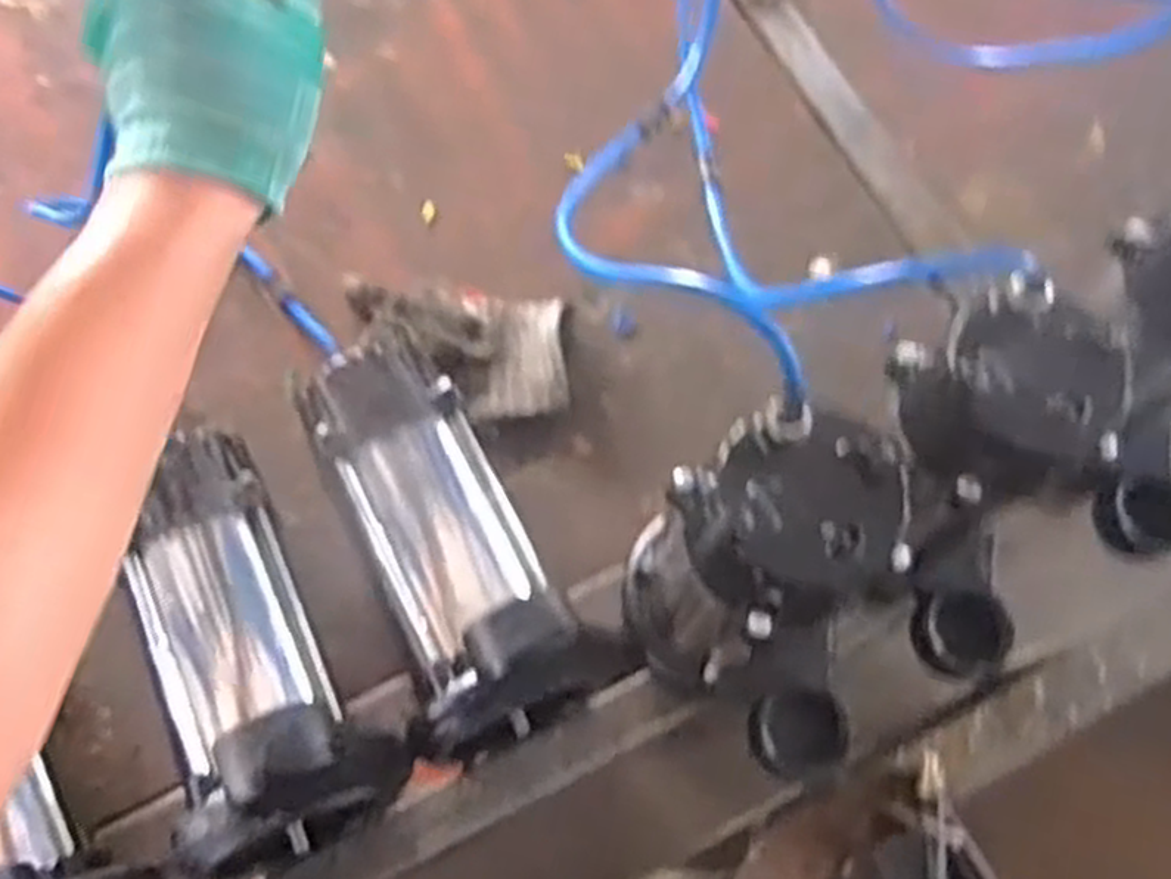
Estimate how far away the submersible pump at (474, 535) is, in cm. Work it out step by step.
Endpoints: (327, 363), (541, 725)
Real size ~ 23.7 cm
Size in the image = sqrt((541 - 327)**2 + (725 - 363)**2) = 421 px
Focal length ~ 1140 px
Distance = focal length * real size / size in the image = 1140 * 23.7 / 421 = 64.2 cm
